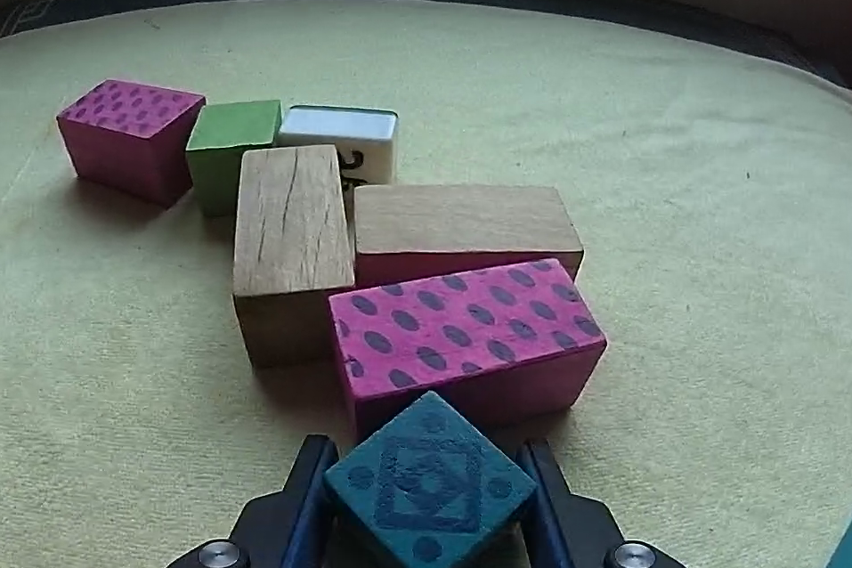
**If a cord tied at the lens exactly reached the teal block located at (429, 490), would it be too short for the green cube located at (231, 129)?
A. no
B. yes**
B.

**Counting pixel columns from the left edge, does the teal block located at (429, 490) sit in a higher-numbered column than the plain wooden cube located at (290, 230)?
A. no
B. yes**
B.

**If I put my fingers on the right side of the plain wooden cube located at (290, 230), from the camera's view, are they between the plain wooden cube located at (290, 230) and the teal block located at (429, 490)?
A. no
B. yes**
B.

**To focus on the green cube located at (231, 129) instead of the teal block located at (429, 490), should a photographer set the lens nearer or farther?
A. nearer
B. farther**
B.

